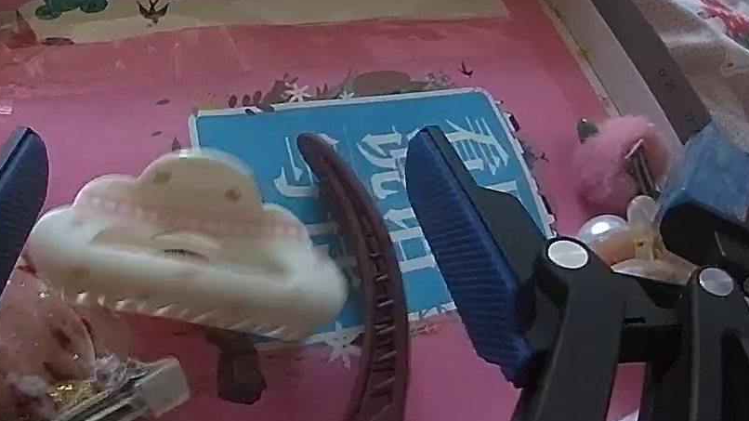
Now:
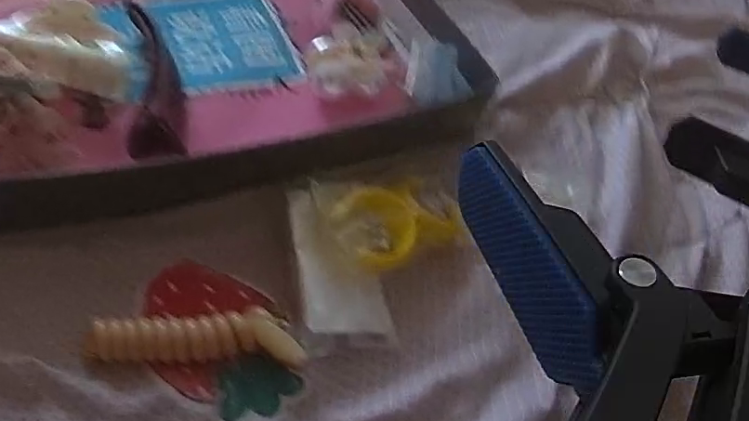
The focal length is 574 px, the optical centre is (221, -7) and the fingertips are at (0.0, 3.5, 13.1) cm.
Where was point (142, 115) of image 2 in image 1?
[336, 385]
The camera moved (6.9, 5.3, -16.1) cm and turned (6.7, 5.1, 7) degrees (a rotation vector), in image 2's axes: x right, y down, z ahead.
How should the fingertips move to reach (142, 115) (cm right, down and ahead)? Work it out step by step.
In image 1: (336, 385)
Lens distortion: too large to triangulate
Depth: about 25.1 cm
Right of the camera = (x - centre x) * depth / focal length = (142 - 221) * 25.1 / 574 = -3.5 cm
Down from the camera = (y - centre y) * depth / focal length = (115 - (-7)) * 25.1 / 574 = 5.3 cm
Offset = (right, down, depth) - fingertips = (-3.5, 5.3, 25.1) - (0.0, 3.5, 13.1) = (-3.5, 1.8, 12.0) cm
Between the fingers? no
